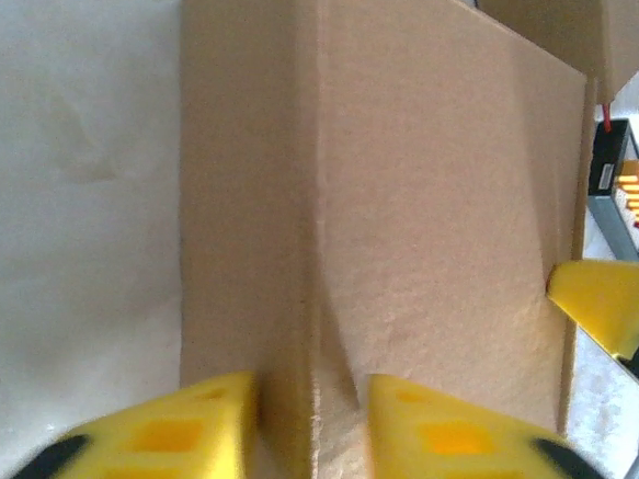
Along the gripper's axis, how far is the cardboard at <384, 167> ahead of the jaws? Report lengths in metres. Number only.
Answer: 0.023
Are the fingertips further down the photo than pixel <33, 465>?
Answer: no
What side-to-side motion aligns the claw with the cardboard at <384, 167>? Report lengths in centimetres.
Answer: right 1.6
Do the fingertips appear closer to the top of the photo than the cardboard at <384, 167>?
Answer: no
